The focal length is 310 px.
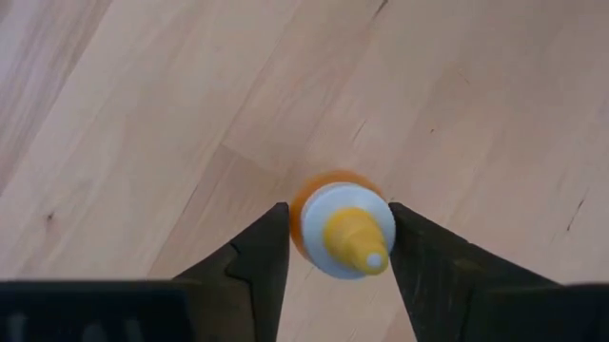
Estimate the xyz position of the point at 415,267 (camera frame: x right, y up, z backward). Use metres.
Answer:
(0.030, -0.026, -0.082)

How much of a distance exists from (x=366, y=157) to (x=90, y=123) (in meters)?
0.159

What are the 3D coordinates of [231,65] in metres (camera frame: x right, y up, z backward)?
(-0.041, 0.061, -0.177)

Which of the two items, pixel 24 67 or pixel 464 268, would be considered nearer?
pixel 464 268

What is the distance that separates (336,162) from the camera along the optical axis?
0.181m

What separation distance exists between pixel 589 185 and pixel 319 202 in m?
0.191

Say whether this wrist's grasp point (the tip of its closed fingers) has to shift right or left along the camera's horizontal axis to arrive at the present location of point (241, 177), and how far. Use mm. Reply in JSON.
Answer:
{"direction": "left", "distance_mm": 47}

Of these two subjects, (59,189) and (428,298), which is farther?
(59,189)

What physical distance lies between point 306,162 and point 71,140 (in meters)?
0.134

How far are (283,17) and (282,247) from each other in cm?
14.1

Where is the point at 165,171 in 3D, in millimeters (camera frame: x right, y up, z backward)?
(-79, -1, -176)

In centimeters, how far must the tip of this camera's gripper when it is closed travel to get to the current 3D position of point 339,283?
8.9

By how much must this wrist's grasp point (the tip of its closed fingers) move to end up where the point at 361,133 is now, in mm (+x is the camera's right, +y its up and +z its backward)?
(23, 40, -72)

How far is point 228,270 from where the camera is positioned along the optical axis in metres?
0.062

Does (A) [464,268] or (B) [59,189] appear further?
(B) [59,189]

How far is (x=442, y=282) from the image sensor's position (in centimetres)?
7.0

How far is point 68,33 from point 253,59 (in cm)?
10.5

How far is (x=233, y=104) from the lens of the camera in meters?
0.177

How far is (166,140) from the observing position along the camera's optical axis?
0.577ft

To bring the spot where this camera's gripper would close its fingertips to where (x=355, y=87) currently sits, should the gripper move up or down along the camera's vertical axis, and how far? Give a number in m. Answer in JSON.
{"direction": "up", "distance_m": 0.067}

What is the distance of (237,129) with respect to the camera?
17.8 cm

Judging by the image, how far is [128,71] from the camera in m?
0.174

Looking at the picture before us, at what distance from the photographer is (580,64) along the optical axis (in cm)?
18.2

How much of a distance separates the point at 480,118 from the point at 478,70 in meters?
0.028

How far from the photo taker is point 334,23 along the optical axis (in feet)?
0.584
